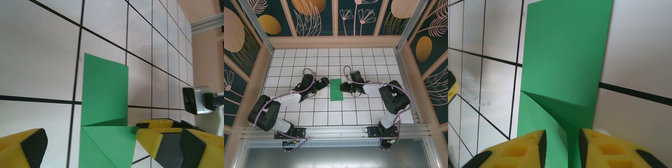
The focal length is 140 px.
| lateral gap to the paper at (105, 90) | left: 1.1 cm |
